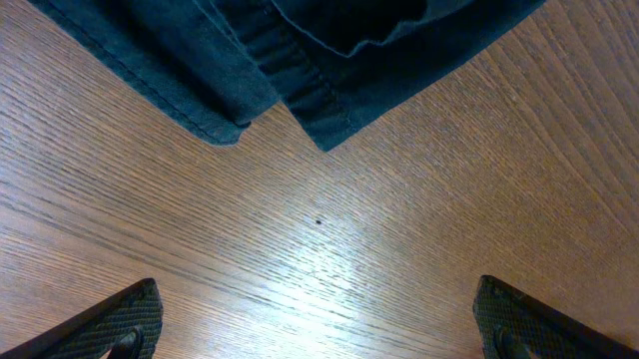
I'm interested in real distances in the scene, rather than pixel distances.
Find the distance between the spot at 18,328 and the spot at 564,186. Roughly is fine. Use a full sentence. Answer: The real-world distance between the spot at 18,328 and the spot at 564,186 is approximately 30 cm.
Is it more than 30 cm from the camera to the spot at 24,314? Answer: No
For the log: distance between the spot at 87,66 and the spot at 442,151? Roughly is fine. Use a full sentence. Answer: The distance separating the spot at 87,66 and the spot at 442,151 is roughly 15 cm.
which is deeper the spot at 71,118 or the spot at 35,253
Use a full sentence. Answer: Comparing the spot at 35,253 and the spot at 71,118, the more distant object is the spot at 35,253.
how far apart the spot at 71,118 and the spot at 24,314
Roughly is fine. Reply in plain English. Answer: Straight-line distance, the spot at 71,118 to the spot at 24,314: 12 cm.
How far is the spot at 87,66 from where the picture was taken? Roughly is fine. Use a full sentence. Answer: The camera is separated from the spot at 87,66 by 11 cm.
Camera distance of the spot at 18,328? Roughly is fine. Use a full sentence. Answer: Looking through the camera, the spot at 18,328 is about 17 cm away.
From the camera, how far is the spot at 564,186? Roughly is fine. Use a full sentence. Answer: The photo places the spot at 564,186 at a depth of 17 cm.
